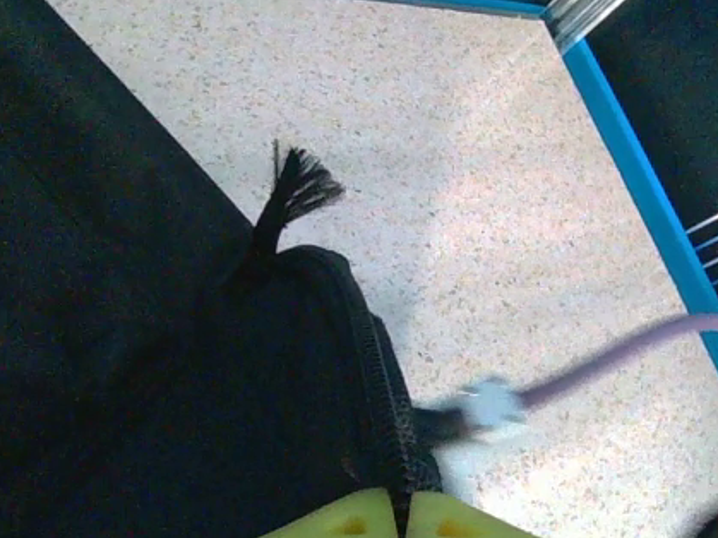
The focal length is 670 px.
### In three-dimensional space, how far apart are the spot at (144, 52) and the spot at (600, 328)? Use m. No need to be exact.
0.37

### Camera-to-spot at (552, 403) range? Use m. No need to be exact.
0.44

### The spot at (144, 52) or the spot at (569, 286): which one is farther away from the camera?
spot at (569, 286)

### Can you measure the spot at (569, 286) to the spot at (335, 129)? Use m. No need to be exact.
0.21

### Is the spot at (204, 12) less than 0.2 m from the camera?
nope

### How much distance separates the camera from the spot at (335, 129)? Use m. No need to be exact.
0.45

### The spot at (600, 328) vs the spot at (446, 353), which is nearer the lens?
spot at (446, 353)

